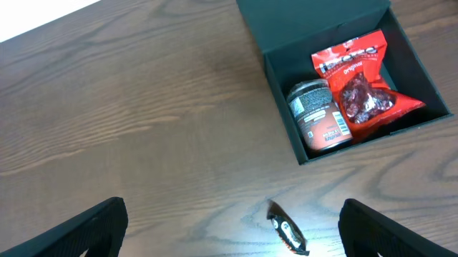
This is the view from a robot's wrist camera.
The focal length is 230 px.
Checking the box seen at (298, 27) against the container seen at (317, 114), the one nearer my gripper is the container.
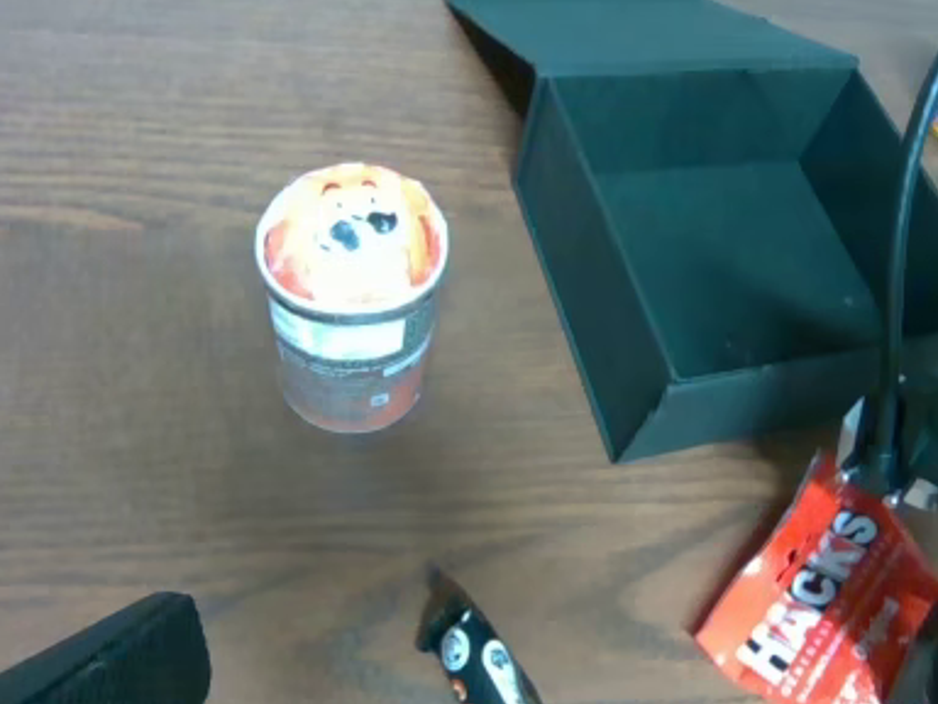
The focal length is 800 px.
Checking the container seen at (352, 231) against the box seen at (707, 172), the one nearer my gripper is the container.
